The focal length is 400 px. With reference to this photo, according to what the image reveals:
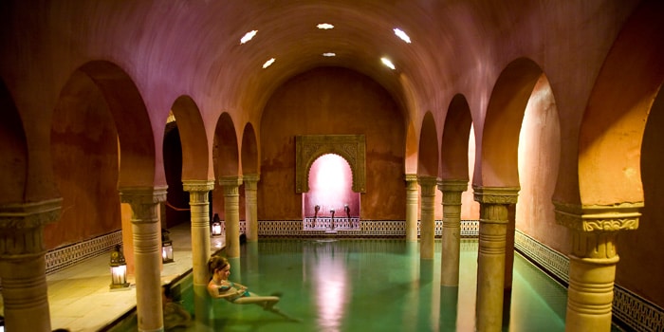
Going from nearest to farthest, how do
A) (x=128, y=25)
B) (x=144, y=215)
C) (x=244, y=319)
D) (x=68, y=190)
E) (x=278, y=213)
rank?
(x=128, y=25), (x=144, y=215), (x=244, y=319), (x=68, y=190), (x=278, y=213)

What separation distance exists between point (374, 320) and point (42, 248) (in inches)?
185

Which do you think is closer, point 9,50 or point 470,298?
point 9,50

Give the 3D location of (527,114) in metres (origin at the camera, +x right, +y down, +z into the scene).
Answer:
(4.89, -1.29, 9.97)

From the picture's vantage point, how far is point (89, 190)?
950 centimetres

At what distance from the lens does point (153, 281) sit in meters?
5.46

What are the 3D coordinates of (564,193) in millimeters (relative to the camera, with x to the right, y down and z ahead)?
(1875, 225, 3215)

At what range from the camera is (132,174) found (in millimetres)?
5367

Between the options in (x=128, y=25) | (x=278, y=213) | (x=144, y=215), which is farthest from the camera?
(x=278, y=213)

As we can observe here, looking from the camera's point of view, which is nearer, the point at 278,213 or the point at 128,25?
the point at 128,25

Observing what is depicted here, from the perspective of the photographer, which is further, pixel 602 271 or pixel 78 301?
pixel 78 301

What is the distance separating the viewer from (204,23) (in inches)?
223

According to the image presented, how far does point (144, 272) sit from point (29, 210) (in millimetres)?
2556

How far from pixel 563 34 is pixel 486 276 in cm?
320

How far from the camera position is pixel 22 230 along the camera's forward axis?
3146 mm

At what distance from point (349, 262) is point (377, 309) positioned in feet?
10.7

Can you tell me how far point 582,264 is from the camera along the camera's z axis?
123 inches

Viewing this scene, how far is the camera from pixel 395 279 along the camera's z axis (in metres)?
8.58

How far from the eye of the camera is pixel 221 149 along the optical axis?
9898 mm

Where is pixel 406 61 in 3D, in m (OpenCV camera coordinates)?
(1.55, -2.18, 8.30)

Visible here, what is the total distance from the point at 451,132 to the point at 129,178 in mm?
5231

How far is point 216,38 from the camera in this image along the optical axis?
6.38 meters

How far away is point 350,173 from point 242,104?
6.22m
